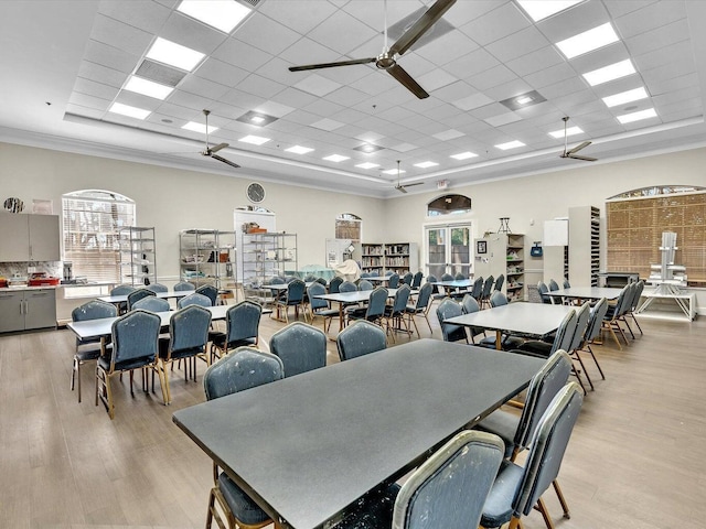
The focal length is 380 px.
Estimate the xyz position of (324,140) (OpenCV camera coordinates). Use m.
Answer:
(-0.57, -2.49, 7.66)

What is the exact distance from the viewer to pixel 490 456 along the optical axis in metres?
1.04

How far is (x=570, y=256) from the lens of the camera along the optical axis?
29.2 feet

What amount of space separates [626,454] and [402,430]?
7.18 ft

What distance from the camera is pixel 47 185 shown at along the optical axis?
7.15 m

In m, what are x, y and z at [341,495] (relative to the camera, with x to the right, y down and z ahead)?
(-0.03, 0.61, 1.00)

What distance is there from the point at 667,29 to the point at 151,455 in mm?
6157

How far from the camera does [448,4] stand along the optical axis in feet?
8.04

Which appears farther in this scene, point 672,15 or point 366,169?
point 366,169

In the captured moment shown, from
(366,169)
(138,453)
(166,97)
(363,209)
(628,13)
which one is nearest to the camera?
(138,453)

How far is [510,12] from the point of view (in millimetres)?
3686

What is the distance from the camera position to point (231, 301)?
9.70 m

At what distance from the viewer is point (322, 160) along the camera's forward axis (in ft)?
30.2

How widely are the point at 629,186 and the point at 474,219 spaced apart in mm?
3759

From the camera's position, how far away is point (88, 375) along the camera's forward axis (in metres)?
4.46

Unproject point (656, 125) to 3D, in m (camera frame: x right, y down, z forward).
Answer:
(5.61, -2.58, 7.04)

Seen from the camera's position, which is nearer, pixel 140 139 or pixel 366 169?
pixel 140 139

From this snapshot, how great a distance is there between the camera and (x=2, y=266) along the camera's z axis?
6.90 m

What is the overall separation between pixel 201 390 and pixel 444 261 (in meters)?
9.38

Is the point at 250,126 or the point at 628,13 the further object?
the point at 250,126

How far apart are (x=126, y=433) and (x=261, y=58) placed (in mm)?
4096

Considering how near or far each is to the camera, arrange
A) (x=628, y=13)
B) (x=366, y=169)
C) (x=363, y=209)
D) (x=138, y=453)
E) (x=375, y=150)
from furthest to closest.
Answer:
(x=363, y=209)
(x=366, y=169)
(x=375, y=150)
(x=628, y=13)
(x=138, y=453)

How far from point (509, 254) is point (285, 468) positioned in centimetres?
992
